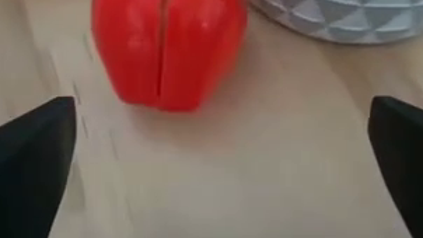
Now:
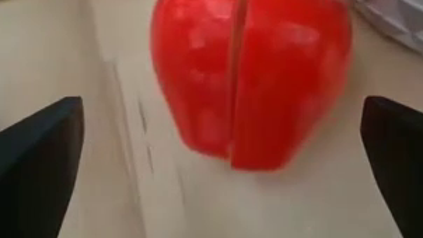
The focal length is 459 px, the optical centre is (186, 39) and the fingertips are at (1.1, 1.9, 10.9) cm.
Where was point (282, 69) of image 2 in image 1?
[199, 30]
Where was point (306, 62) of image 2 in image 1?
[216, 25]
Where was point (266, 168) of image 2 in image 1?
[186, 109]
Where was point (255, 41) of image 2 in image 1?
[177, 9]
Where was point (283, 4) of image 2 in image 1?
out of view
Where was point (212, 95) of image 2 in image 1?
[143, 53]
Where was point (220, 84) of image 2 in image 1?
[150, 44]
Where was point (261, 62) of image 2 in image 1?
[182, 25]
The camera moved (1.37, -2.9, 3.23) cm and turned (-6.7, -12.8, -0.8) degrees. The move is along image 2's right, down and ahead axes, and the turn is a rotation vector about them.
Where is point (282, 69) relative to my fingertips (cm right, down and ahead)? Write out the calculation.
Same point in image 1: (199, 30)
Lens distortion: small
Corrected for the turn = (199, 30) rotated by (6.7, 12.8, 0.8) degrees = (305, -25)
Shift in y = -25 - 69 = -94 px
Pixels from centre = -25 - 39 = -64 px
Depth = (focal length * move down - pixels from centre * move ahead) / shift = (459 * (-2.9) - (-64) * 3.23) / (-94) = (-1331.1 - (-206.72)) / (-94) = -1124.38 / (-94) = 12.0 cm
Right of the camera = (x - centre x) * depth / focal length = (282 - 186) * 12.0 / 459 = 2.5 cm
Down from the camera = (y - centre y) * depth / focal length = (69 - 39) * 12.0 / 459 = 0.8 cm
Offset = (right, down, depth) - fingertips = (2.5, 0.8, 12.0) - (1.1, 1.9, 10.9) = (1.4, -1.1, 1.1) cm
Would closing now pinch that exact spot? maybe
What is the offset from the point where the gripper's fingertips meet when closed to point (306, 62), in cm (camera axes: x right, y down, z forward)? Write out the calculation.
Same point in image 1: (216, 25)
Lens distortion: small
Corrected for the turn = (216, 25) rotated by (6.7, 12.8, 0.8) degrees = (324, -30)
Shift in y = -30 - 62 = -92 px
Pixels from centre = -30 - 39 = -69 px
Depth = (focal length * move down - pixels from centre * move ahead) / shift = (459 * (-2.9) - (-69) * 3.23) / (-92) = (-1331.1 - (-222.87)) / (-92) = -1108.23 / (-92) = 12.0 cm
Right of the camera = (x - centre x) * depth / focal length = (306 - 186) * 12.0 / 459 = 3.1 cm
Down from the camera = (y - centre y) * depth / focal length = (62 - 39) * 12.0 / 459 = 0.6 cm
Offset = (right, down, depth) - fingertips = (3.1, 0.6, 12.0) - (1.1, 1.9, 10.9) = (2.0, -1.3, 1.1) cm
Would closing now pinch that exact spot? no
